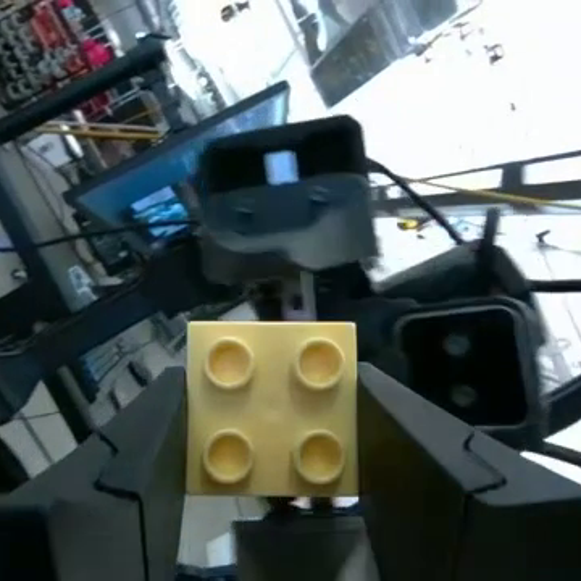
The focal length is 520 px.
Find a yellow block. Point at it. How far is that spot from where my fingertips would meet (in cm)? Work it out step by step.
Where the fingertips would meet: at (269, 386), depth ≈ 11.0 cm
Yellow block: at (273, 405), depth ≈ 9.6 cm
Forward = object depth - fingertip depth = 9.6 - 11.0 = -1.4 cm
Right of the fingertips ≈ 0.0 cm
Down from the fingertips ≈ 0.1 cm
Straight-line distance = √(forward² + right² + down²) = √((-1.4)² + 0.0² + 0.1²) = 1.4 cm
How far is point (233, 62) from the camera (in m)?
3.98
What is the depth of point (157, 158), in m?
0.95
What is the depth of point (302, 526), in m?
0.17
